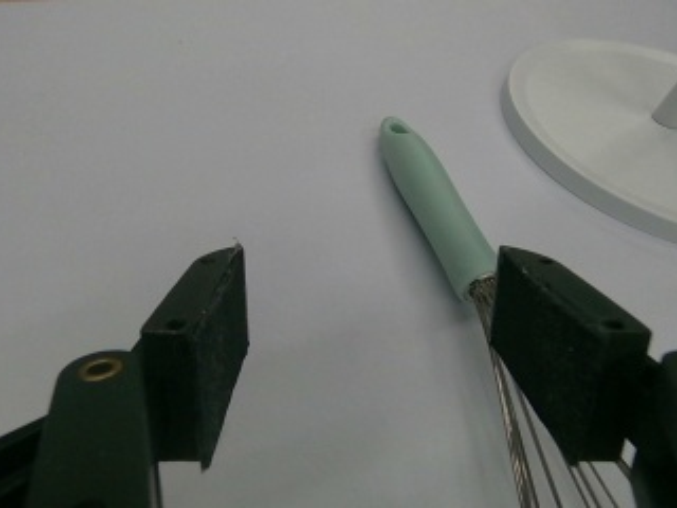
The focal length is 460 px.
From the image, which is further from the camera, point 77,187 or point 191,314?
point 77,187

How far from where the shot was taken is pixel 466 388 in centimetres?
17.7

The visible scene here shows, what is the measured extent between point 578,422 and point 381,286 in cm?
12.8

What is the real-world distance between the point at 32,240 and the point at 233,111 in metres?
0.129

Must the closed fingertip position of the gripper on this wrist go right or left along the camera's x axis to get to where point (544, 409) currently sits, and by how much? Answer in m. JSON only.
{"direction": "right", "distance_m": 0.032}

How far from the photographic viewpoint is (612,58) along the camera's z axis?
0.354 m

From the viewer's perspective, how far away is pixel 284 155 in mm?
248

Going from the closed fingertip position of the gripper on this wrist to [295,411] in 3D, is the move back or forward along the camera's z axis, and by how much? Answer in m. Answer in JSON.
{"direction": "forward", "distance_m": 0.049}

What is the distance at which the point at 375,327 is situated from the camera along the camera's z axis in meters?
0.189

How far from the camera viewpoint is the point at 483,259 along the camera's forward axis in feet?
0.603

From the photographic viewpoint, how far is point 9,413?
5.92 inches

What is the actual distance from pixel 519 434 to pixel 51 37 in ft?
1.168

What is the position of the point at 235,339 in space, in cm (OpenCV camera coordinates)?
(-2.1, 1.7, 9.2)

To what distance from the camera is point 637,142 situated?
11.39 inches

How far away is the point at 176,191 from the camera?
0.731 feet

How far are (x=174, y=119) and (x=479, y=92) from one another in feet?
0.651

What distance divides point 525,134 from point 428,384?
174 mm

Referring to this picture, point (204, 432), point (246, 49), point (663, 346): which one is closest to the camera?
point (204, 432)

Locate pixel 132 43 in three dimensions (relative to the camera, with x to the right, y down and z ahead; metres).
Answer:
(-0.139, -0.141, 0.302)

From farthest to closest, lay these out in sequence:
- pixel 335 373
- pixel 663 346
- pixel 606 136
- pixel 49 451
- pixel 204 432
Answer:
pixel 606 136, pixel 663 346, pixel 335 373, pixel 204 432, pixel 49 451

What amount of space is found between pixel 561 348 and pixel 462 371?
106mm

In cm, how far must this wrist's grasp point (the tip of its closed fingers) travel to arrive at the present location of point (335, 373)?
7.2

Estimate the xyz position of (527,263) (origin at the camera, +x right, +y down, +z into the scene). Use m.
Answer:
(0.038, 0.002, 0.093)

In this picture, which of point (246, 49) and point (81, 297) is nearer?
point (81, 297)

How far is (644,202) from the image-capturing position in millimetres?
246

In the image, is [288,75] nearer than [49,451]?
No

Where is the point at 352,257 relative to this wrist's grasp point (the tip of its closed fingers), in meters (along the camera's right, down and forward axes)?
(0.001, -0.006, 0.096)
